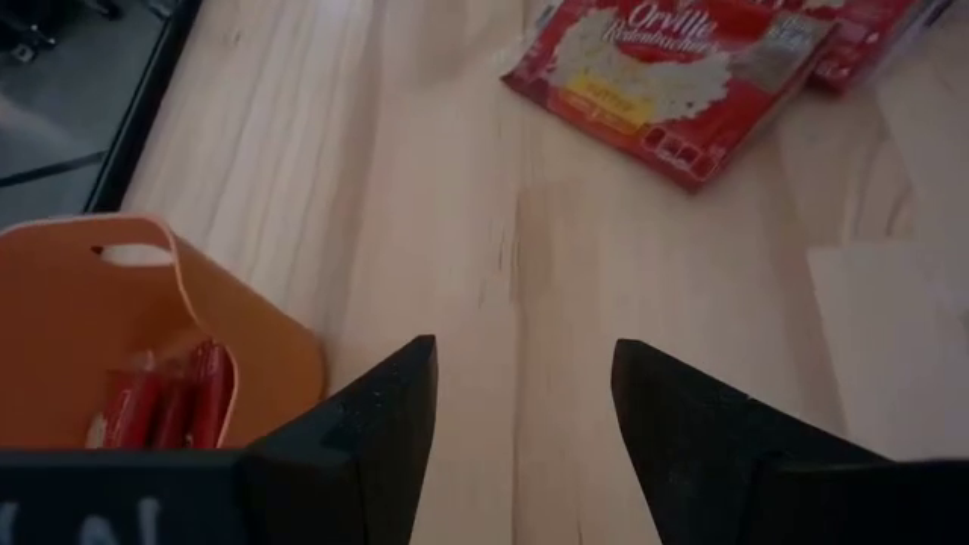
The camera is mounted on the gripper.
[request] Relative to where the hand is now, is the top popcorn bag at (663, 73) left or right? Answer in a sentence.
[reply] Aligning the TCP with the top popcorn bag at (663, 73) requires a shift to the right.
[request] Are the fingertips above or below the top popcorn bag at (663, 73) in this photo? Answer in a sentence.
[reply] In the photo, the fingertips are below the top popcorn bag at (663, 73).
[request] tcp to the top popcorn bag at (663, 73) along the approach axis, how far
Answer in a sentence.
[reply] The forward distance from the fingertips along the gripper's pointing direction to the top popcorn bag at (663, 73) is 19.6 centimetres.
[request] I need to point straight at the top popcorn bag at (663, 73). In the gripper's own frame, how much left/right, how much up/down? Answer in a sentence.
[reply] To line the gripper up with the top popcorn bag at (663, 73) in its own frame, it should move 8.7 centimetres right and 6.9 centimetres up.
